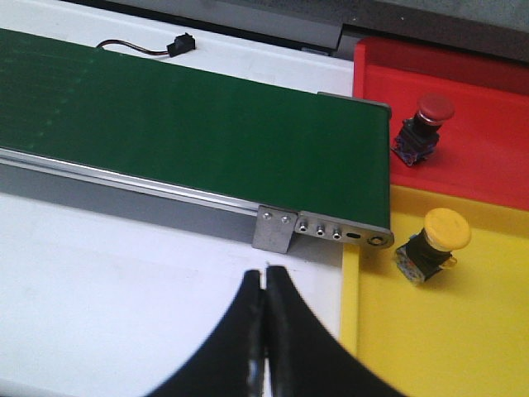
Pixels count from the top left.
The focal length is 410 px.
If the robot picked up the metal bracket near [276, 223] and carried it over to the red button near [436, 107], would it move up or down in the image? Up
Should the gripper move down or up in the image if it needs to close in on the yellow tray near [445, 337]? Down
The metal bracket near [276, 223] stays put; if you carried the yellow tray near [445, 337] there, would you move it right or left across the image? Left
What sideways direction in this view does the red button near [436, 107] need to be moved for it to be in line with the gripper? Left
